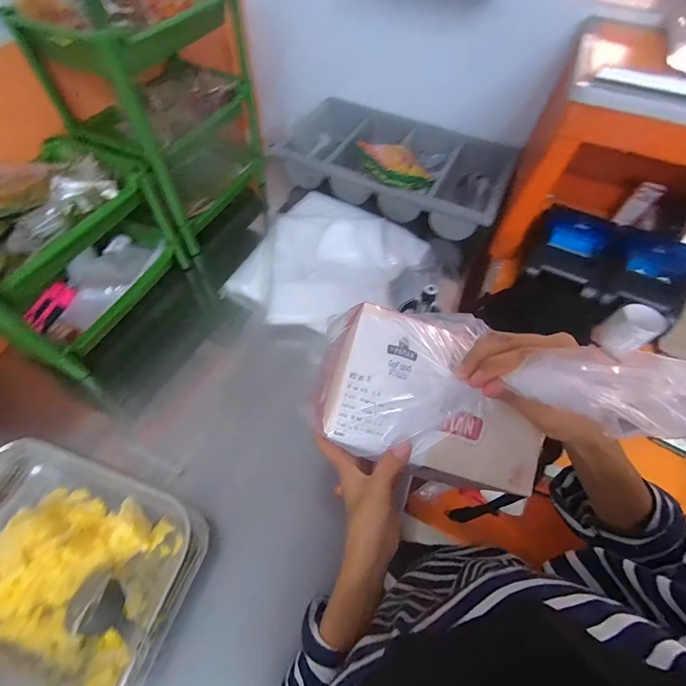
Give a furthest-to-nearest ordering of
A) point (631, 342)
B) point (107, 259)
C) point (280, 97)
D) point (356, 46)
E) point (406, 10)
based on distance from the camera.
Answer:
point (280, 97), point (356, 46), point (406, 10), point (107, 259), point (631, 342)

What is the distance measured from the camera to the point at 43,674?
14.71 inches

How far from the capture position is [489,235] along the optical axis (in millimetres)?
739

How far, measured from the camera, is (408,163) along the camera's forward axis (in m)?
0.73

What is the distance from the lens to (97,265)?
659 mm

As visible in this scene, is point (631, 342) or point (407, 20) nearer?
point (631, 342)

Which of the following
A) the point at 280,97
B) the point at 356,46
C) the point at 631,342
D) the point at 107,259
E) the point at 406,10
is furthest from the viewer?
the point at 280,97

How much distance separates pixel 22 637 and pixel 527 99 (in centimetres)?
129.7

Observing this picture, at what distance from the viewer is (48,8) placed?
474 mm

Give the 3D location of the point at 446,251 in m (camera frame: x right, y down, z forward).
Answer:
(0.219, -0.196, 0.777)

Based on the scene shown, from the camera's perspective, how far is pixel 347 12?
89.6 cm

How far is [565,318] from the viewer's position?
658 millimetres

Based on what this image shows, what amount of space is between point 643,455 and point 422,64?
103.3 centimetres

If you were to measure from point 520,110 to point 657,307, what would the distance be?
0.62 metres

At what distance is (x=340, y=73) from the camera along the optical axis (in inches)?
40.66

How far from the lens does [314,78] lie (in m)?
1.06

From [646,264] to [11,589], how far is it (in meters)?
0.99

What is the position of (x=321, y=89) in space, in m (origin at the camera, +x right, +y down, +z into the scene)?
(-0.068, -0.773, 1.078)

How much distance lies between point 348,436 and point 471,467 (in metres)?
0.10

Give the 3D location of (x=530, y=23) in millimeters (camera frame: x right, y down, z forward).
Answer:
(392, -672, 752)

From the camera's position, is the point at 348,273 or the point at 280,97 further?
the point at 280,97
